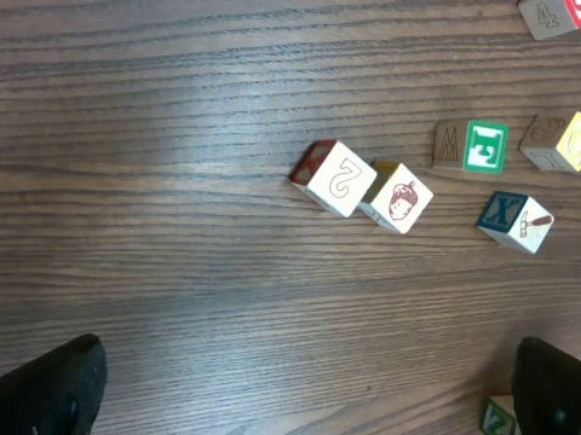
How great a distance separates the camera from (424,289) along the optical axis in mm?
272

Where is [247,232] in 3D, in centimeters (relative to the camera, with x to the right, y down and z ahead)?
(-2.5, 0.9, 22.8)

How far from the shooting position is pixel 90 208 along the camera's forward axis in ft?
0.660

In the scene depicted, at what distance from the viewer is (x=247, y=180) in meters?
0.222

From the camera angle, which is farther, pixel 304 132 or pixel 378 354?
pixel 378 354

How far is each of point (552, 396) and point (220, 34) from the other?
0.204 m

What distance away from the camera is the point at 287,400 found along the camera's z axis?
0.836 feet

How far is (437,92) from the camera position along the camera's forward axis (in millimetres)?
248

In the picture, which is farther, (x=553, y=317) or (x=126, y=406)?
(x=553, y=317)

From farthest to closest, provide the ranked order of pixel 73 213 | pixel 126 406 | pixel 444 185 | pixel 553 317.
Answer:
pixel 553 317
pixel 444 185
pixel 126 406
pixel 73 213

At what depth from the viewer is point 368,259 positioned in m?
0.255

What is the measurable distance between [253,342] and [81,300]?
0.098 metres

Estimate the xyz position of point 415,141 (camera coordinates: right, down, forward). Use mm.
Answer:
(81, -49, 250)

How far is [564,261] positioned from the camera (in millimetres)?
310

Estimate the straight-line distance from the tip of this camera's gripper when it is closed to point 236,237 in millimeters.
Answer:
137

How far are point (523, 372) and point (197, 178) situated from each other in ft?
0.567

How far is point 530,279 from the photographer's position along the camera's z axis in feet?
0.992

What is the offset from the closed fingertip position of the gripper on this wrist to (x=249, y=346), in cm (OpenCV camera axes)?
(-2.7, 4.5, 14.5)

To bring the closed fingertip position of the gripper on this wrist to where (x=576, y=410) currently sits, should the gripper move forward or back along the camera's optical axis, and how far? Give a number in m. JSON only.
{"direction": "back", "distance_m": 0.025}

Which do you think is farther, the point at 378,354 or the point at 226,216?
the point at 378,354

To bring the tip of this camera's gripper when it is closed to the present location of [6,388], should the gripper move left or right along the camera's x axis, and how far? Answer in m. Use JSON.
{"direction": "left", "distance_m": 0.051}

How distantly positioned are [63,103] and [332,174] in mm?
135

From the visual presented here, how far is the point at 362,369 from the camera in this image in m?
0.269

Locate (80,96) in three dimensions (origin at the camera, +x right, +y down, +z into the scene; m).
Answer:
(-0.101, -0.058, 0.191)

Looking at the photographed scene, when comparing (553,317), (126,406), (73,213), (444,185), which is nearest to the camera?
(73,213)

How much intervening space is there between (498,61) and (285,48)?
0.149 metres

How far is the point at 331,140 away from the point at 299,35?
0.062 m
